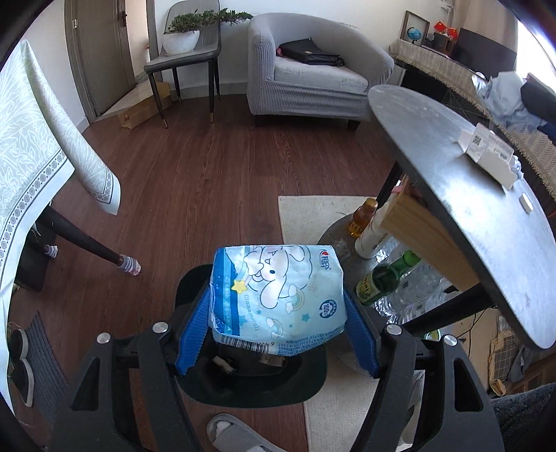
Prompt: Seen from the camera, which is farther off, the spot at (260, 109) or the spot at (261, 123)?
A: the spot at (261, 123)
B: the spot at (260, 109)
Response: A

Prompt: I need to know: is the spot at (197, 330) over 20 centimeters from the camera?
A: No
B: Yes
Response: A

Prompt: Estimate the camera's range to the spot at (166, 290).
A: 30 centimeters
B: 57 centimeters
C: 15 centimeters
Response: B

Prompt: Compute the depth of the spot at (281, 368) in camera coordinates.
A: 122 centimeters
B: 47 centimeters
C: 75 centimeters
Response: B

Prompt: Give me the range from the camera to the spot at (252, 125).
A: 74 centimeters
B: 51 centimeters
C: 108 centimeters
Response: C

